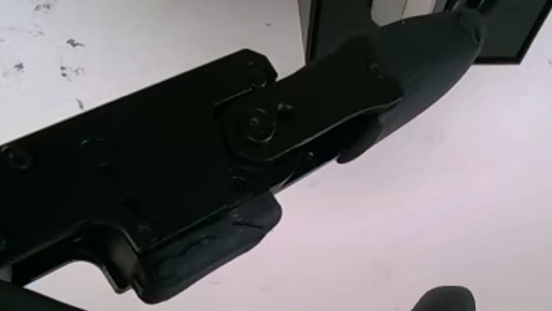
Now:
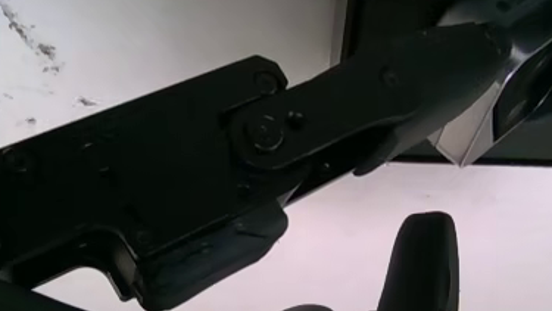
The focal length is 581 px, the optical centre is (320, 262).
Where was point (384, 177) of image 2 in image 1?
hidden
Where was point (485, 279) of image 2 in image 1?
[441, 225]
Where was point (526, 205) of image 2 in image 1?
[473, 138]
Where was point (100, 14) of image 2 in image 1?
out of view
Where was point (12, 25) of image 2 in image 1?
out of view
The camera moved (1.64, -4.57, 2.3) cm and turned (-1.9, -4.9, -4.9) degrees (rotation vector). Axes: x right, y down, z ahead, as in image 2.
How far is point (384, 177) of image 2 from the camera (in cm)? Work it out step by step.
Same point in image 1: hidden, so can't triangulate
Depth ≈ 27.6 cm
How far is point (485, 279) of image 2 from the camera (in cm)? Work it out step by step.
Same point in image 1: (441, 225)
Lens distortion: small
Corrected for the turn = (441, 225) rotated by (1.9, 4.9, 4.9) degrees = (498, 217)
Shift in y = 217 - 279 = -62 px
Pixels from centre = 217 - 262 = -45 px
Depth = (focal length · move down - pixels from centre · move ahead) / shift = (581 · (-4.57) - (-45) · 2.3) / (-62) = (-2655.17 - (-103.5)) / (-62) = -2551.67 / (-62) = 41.2 cm
